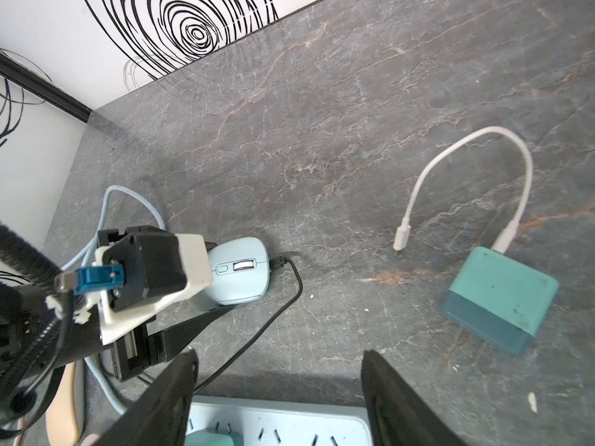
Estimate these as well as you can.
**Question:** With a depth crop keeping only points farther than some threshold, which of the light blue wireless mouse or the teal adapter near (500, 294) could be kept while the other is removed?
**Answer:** the light blue wireless mouse

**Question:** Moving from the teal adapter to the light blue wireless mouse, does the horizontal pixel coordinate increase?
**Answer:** no

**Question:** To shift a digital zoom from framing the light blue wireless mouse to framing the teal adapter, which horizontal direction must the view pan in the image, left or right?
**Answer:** right

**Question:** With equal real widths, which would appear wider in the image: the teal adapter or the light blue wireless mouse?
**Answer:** the teal adapter

